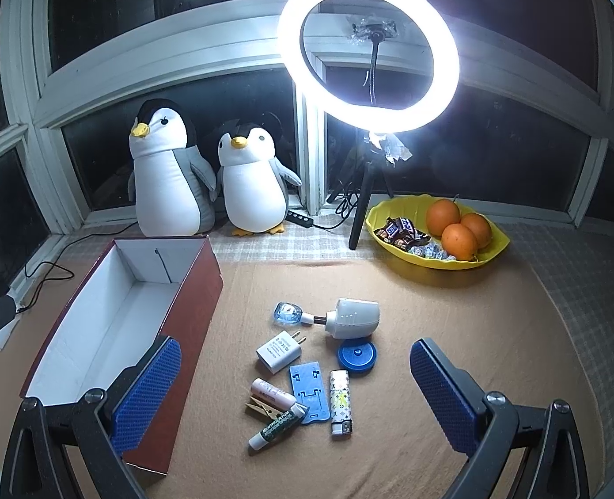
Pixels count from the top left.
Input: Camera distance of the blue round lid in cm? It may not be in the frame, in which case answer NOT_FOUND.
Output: 32.2 centimetres
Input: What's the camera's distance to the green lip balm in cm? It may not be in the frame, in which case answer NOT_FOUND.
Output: 24.1 centimetres
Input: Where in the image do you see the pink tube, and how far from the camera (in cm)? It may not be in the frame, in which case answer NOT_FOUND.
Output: (272, 392), 27.7 centimetres
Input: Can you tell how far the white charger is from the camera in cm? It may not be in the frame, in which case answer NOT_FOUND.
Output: 31.6 centimetres
